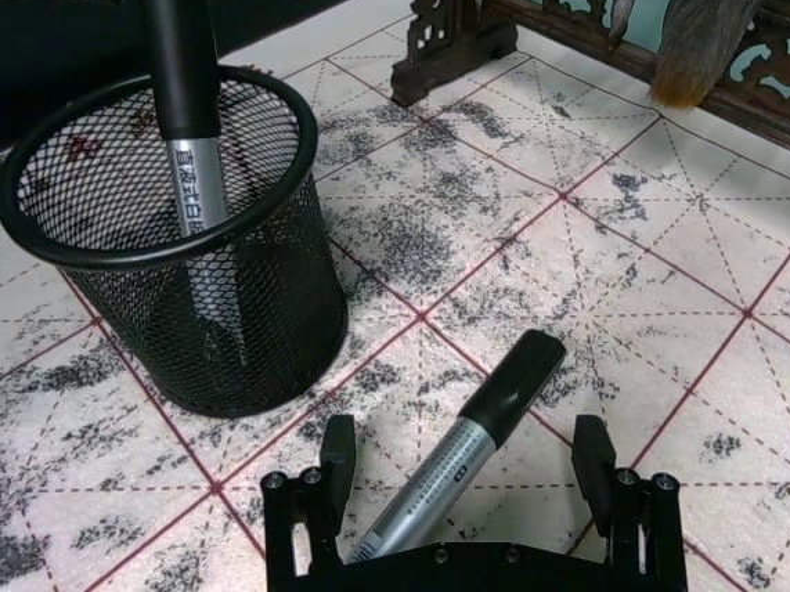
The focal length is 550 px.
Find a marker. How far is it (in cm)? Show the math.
Location: (451, 468)
Endpoints: (439, 441), (477, 471)
Size in pixels = √((477 - 439)² + (471 - 441)²) = 48 px
Real size ≈ 1.6 cm
Depth = focal length · real size / size in pixels = 550 · 1.6 / 48 = 18.3 cm
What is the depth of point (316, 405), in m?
0.21
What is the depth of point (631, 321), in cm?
23.2
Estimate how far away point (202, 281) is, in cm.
15.0
